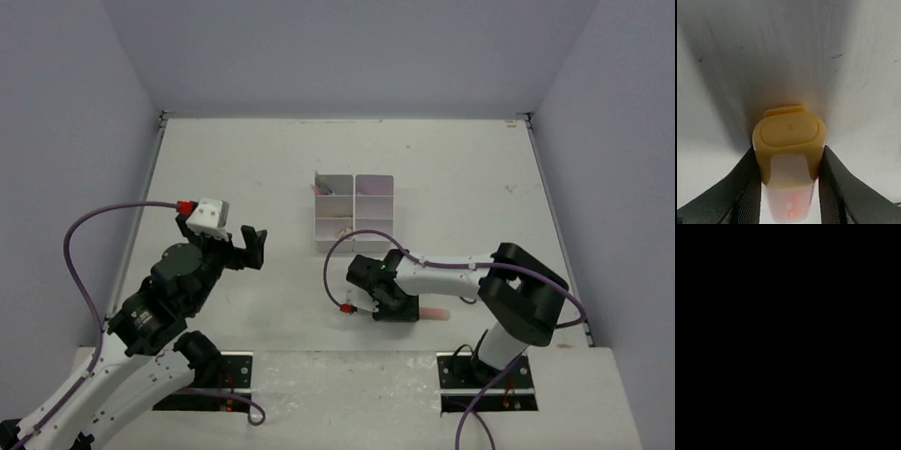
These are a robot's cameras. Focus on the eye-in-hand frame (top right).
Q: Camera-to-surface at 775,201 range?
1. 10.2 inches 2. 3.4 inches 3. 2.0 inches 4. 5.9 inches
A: 4.
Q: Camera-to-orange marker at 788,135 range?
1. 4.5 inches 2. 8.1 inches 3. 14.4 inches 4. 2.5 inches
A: 1.
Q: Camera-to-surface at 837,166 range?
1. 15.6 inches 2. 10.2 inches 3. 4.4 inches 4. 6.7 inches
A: 3.
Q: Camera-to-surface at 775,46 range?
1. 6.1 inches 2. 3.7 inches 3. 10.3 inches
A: 2.
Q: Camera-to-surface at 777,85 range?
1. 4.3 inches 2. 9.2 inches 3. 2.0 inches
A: 1.
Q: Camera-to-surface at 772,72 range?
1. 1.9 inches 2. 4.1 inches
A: 2.
